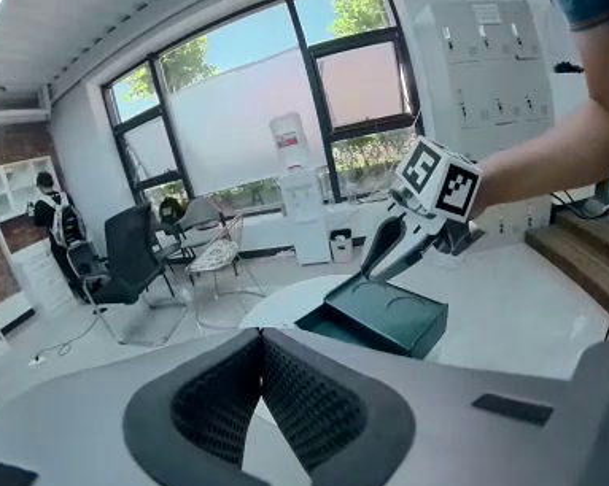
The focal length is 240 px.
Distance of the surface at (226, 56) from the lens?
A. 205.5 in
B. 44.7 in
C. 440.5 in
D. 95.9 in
D.
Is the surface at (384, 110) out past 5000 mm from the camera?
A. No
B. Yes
A.
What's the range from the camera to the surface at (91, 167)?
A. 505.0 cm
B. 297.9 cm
B.
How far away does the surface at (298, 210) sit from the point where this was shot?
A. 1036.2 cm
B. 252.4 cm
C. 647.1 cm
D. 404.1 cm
B.
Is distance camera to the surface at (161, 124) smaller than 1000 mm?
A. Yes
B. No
B.
